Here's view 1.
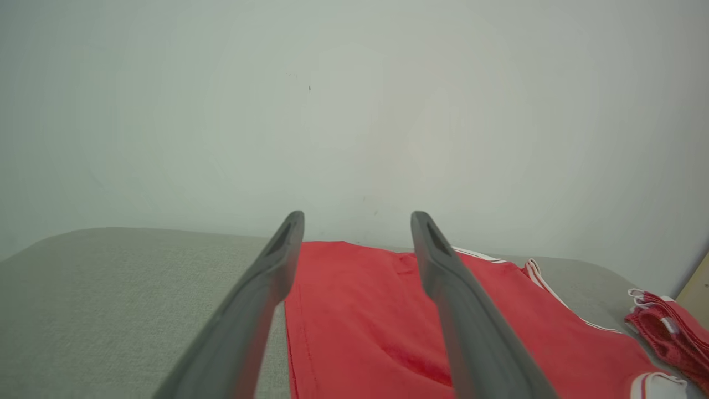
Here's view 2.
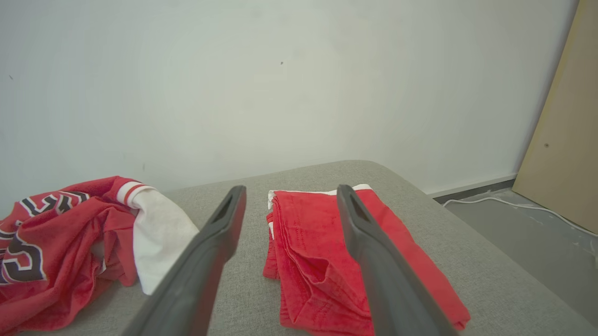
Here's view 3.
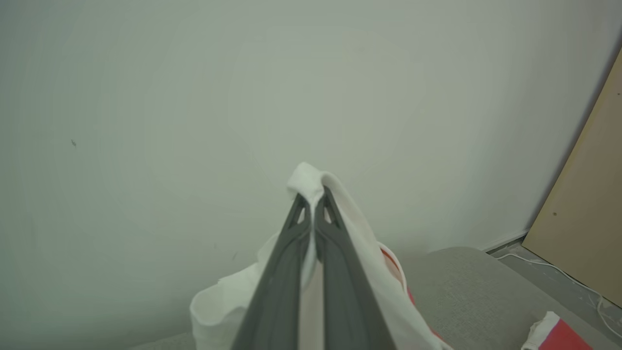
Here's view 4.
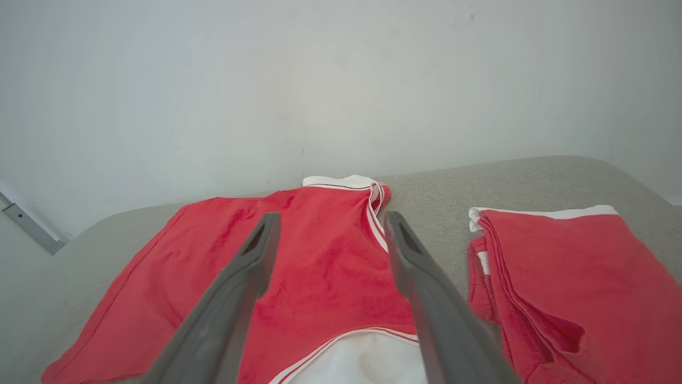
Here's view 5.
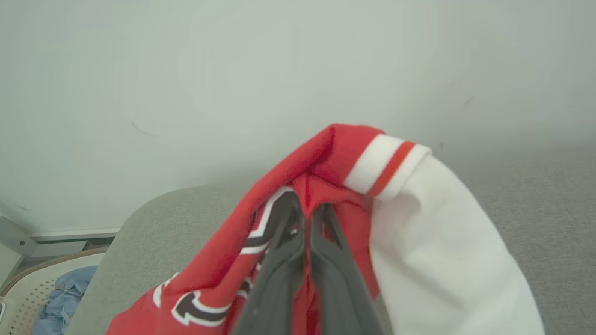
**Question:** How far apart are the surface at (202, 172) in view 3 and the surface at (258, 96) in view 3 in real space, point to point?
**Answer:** Roughly 143 millimeters in a straight line.

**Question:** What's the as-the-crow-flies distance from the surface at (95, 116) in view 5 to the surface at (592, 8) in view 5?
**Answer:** I'd say 763 millimeters.

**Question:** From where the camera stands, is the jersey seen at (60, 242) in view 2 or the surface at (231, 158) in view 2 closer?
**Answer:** The jersey seen at (60, 242) in view 2, I think.

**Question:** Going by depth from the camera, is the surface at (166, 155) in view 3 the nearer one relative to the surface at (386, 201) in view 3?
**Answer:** yes

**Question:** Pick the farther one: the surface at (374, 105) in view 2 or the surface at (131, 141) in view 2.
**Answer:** The surface at (374, 105) in view 2 is further.

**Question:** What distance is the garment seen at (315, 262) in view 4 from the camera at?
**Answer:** About 288 millimeters from the camera.

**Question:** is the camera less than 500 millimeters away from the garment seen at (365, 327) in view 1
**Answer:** yes

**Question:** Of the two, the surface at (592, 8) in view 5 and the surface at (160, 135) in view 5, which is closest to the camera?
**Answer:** The surface at (592, 8) in view 5.

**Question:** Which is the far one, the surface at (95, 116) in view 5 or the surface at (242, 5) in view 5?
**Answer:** The surface at (95, 116) in view 5 lies farther out.

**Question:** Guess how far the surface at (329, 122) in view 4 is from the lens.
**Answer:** Depth: 563 millimeters.

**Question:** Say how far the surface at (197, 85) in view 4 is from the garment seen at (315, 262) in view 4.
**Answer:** 497 millimeters or so.

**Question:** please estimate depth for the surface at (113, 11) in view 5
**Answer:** Roughly 398 millimeters.

